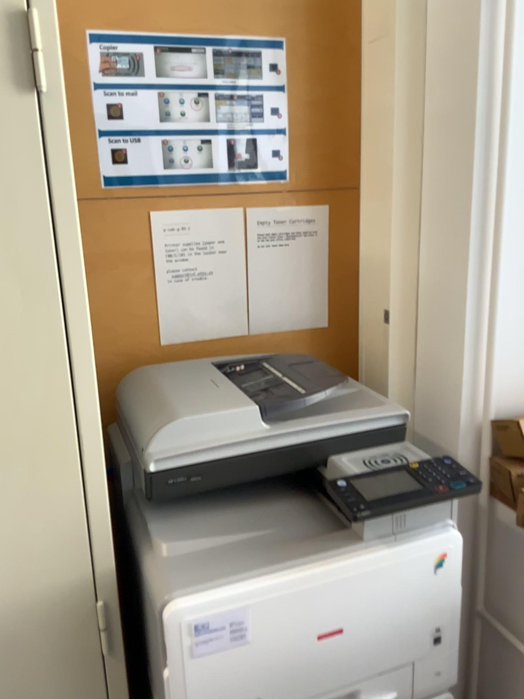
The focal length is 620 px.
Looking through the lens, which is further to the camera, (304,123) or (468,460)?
(304,123)

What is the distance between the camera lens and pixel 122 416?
112cm

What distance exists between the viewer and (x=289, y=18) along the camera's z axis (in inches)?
52.8

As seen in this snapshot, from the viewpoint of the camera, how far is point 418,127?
48.1 inches

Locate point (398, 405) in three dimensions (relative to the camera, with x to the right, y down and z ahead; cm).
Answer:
(29, 12, 133)

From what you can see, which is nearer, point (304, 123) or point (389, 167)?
point (389, 167)

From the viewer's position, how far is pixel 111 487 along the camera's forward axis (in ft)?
3.65

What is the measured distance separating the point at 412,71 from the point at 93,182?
676 millimetres

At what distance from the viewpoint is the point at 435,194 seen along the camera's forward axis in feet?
3.98

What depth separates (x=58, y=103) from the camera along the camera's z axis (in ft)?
2.46

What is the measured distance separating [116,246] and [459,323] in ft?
2.37

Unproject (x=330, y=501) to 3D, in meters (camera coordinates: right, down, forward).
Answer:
(0.12, 0.26, 1.07)

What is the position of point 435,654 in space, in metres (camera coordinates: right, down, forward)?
(0.29, 0.50, 1.04)

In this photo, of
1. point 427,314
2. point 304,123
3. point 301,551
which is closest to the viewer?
point 301,551

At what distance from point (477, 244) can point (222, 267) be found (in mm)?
554

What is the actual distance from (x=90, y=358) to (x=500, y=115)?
0.82 m

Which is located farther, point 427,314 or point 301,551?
point 427,314

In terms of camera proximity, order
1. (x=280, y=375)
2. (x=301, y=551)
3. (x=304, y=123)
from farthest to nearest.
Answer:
(x=304, y=123) → (x=280, y=375) → (x=301, y=551)

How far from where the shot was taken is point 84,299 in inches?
33.2

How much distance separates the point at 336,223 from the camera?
1.45 m

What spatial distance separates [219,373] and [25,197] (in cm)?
53

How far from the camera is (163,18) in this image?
1.24 meters

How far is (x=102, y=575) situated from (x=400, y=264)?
0.82 metres
